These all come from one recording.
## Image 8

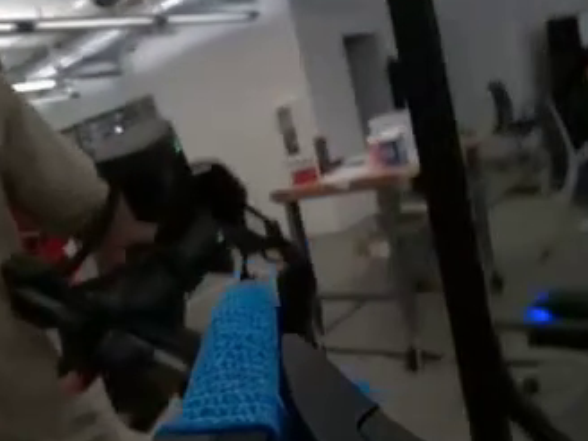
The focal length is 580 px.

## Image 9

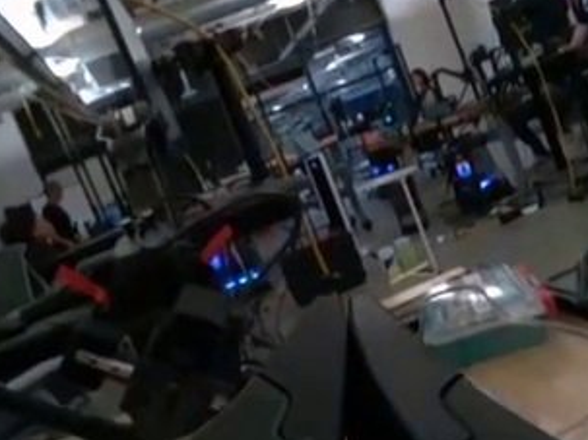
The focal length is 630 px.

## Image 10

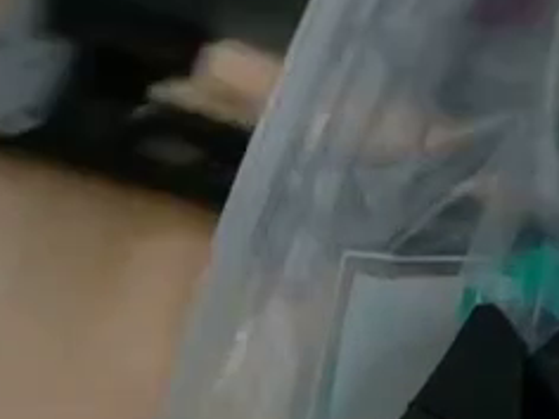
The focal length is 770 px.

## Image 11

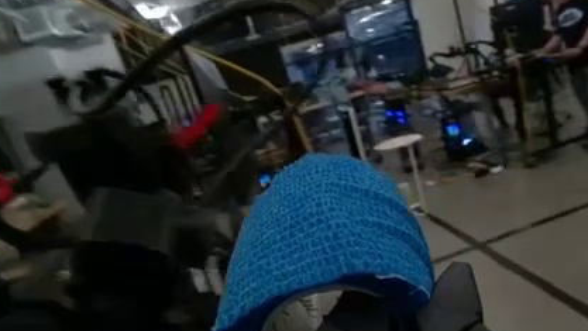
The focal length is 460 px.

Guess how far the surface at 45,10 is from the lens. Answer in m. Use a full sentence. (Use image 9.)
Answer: The surface at 45,10 has a depth from the camera of 4.41 meters.
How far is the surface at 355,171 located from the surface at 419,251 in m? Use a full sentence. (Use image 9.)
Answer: Measured point to point, the surface at 355,171 and the surface at 419,251 are 0.95 meters apart.
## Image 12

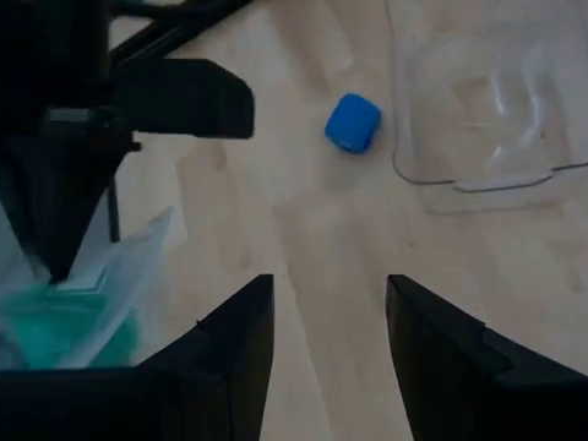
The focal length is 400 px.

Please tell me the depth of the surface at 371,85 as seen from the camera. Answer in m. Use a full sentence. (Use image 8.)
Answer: In camera coordinates, the surface at 371,85 has a depth of 5.53 meters.
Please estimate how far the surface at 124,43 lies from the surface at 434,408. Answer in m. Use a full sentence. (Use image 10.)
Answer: A straight line from the surface at 124,43 to the surface at 434,408 would be 0.39 meters long.
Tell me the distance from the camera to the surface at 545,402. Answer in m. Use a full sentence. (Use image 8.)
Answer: The z-distance from the camera to the surface at 545,402 is 2.39 meters.
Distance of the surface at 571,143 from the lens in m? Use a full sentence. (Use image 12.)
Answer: The camera sees the surface at 571,143 at a depth of 0.40 meters.
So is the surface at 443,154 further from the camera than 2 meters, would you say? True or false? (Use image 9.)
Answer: True.
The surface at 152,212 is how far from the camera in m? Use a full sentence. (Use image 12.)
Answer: The camera sees the surface at 152,212 at a depth of 0.60 meters.
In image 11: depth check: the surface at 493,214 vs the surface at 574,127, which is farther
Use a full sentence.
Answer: Looking at the surface at 493,214 and the surface at 574,127, the one further back is the surface at 574,127.
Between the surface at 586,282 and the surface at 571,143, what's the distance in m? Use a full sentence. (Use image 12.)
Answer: The actual distance between the surface at 586,282 and the surface at 571,143 is close to 0.14 meters.
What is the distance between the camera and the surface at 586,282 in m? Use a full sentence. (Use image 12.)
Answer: The distance between the lens and the surface at 586,282 is 0.36 meters.
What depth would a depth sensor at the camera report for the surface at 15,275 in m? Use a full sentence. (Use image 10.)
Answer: Along the camera's viewing axis, the surface at 15,275 is 0.45 meters out.
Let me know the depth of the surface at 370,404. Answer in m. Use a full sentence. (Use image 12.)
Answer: The surface at 370,404 sits 0.39 meters from the camera.
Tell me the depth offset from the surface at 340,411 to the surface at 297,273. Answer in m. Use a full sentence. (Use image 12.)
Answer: How much farther the surface at 297,273 is than the surface at 340,411 from the camera: 0.07 meters.
